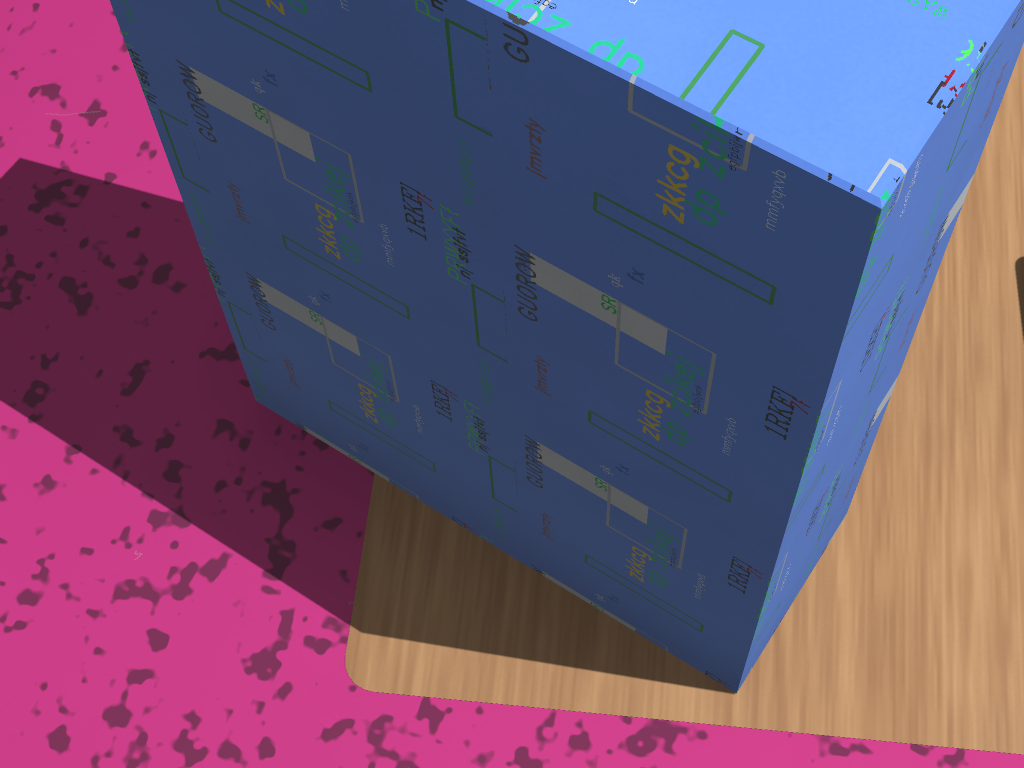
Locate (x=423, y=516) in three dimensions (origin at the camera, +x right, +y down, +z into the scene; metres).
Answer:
(-0.022, 0.034, 0.423)

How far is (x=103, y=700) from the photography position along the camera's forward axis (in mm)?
403

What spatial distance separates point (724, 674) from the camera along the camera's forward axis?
39.3 centimetres

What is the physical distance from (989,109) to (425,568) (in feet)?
0.670

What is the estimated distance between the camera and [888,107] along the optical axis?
0.723ft

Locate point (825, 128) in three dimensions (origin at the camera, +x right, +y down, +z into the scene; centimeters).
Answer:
(4.1, -3.4, 21.9)

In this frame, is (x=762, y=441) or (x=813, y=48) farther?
(x=762, y=441)

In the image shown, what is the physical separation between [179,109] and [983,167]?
245 mm

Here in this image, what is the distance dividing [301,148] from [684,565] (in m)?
0.121

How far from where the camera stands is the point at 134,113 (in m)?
0.485

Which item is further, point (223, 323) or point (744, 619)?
point (223, 323)

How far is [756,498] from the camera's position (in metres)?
0.305

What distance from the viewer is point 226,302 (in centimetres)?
39.1

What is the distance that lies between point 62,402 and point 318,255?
136 millimetres

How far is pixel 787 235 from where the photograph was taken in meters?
0.231

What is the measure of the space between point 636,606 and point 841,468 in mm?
70

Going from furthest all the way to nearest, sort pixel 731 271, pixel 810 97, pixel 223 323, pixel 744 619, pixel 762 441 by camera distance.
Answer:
pixel 223 323 > pixel 744 619 > pixel 762 441 > pixel 731 271 > pixel 810 97

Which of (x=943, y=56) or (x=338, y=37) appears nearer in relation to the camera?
(x=943, y=56)

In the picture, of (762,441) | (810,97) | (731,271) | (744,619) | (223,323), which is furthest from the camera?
(223,323)

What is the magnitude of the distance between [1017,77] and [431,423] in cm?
21.8

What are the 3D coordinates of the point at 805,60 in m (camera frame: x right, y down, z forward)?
(0.039, -0.044, 0.224)

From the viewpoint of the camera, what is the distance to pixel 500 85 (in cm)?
24.4

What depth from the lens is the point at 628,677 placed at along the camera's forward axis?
402 mm
